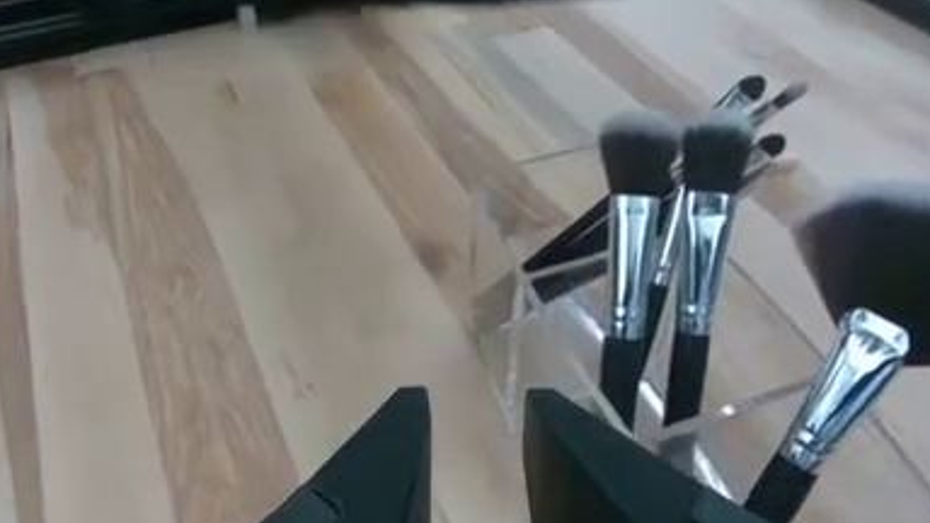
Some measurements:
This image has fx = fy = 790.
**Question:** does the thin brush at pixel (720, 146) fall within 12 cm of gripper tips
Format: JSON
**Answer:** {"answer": false}

